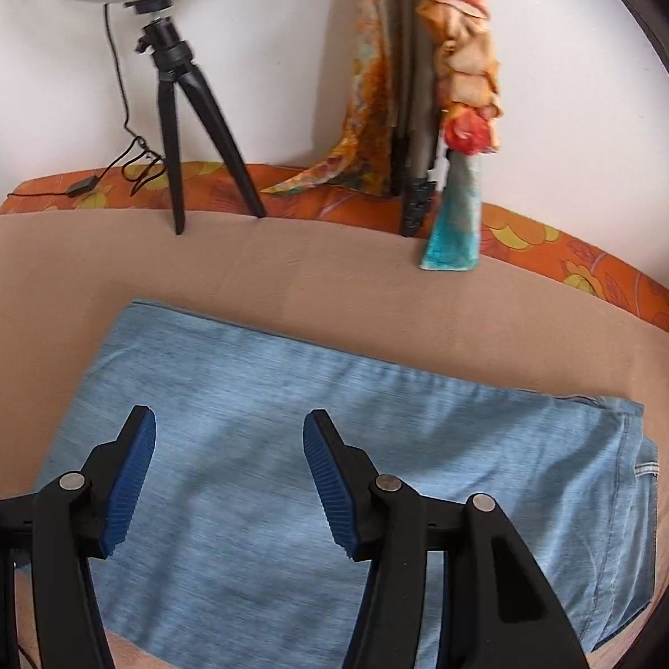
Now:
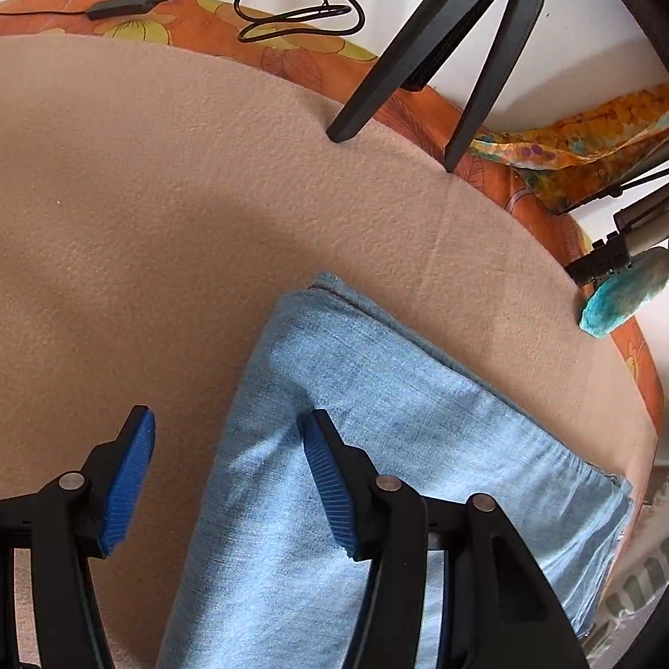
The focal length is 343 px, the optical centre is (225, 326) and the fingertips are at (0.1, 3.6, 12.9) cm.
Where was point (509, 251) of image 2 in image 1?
[308, 246]
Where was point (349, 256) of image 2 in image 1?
[175, 290]
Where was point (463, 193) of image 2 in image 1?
[267, 226]
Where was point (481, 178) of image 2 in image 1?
[293, 208]
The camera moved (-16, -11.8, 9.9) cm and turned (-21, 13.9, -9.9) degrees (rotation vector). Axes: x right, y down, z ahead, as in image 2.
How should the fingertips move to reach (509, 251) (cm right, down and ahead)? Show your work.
Match in image 1: (308, 246)
Lens distortion: too large to triangulate
Depth ≈ 16.4 cm
Right of the camera ≈ 18.7 cm
Down from the camera ≈ -4.9 cm
From the fingertips = (right, down, depth) - fingertips = (18.7, -4.9, 16.4) - (0.1, 3.6, 12.9) = (18.6, -8.5, 3.5) cm
Is that point where the fingertips would close? no
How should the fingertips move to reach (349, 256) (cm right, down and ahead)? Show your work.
Match in image 1: (175, 290)
Lens distortion: small
Corrected for the turn = (175, 290) rotated by (21, -13.9, 9.9) degrees = (93, 125)
Parallax in x = 93 - 349 = -256 px
Pixels from centre = 93 - 225 = -132 px
Depth = (focal length × move right - pixels from centre × move ahead) / parallax = (343 × (-16) - (-132) × 9.9) / (-256) = (-5488 - (-1306.8)) / (-256) = -4181.2 / (-256) = 16.3 cm
Right of the camera ≈ 6.2 cm
Down from the camera ≈ -3.6 cm
From the fingertips = (right, down, depth) - fingertips = (6.2, -3.6, 16.3) - (0.1, 3.6, 12.9) = (6.1, -7.2, 3.4) cm
Is that point where the fingertips would close? no
